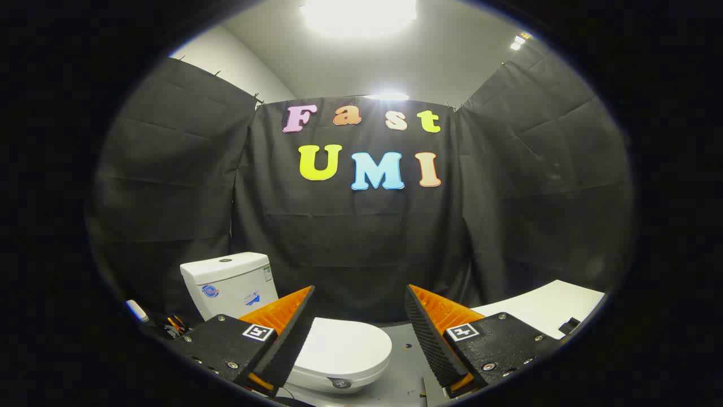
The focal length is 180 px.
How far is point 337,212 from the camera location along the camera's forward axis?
45.98 inches

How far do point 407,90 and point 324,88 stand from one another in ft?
4.691

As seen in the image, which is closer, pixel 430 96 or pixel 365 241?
pixel 365 241

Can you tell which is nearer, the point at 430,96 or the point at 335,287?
the point at 335,287

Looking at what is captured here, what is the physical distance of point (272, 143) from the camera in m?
1.240

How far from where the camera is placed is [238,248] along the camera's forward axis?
106.8 centimetres

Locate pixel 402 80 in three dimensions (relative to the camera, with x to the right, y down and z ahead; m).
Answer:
(0.565, -2.344, 2.161)

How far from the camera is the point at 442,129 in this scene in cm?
136.6

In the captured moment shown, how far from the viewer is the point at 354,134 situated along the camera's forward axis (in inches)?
51.54

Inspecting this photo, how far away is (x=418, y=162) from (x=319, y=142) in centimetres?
76.0

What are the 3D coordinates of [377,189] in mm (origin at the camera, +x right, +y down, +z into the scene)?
(74, -165, 1216)

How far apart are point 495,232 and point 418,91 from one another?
2.825 metres

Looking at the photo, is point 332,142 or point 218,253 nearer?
point 218,253

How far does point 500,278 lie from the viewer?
733 millimetres

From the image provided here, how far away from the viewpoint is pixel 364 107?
1379mm

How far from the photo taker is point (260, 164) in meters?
1.191

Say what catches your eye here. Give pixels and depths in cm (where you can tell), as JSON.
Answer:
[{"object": "white tabletop", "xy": [545, 307]}, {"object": "tank", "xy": [232, 285], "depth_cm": 39.8}]

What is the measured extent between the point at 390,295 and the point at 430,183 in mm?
927
